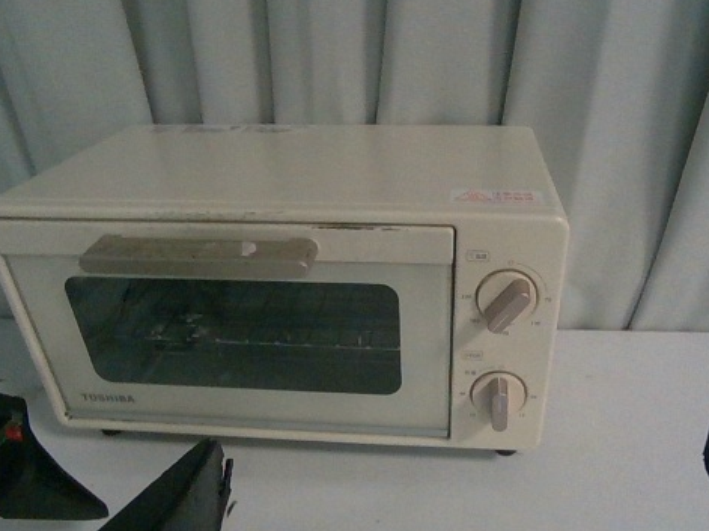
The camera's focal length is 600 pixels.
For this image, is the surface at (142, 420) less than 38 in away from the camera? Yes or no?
Yes.
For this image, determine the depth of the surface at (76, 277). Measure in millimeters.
About 404 mm.
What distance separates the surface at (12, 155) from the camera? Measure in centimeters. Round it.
About 57 cm.
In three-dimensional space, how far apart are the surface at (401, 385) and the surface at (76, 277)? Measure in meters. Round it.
About 0.23 m.
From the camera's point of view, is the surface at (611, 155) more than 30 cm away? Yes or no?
Yes.
